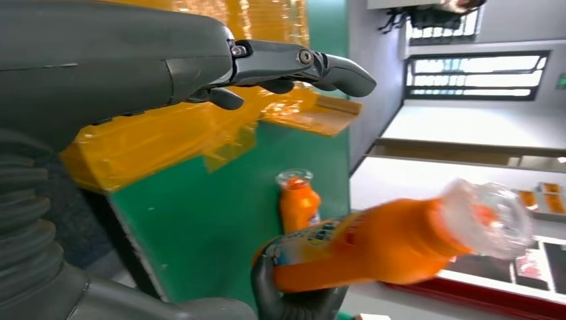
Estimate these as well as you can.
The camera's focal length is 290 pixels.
From this vantage point, how far off is the spot at (81, 142)? Reply in plain English.
254 mm, roughly.
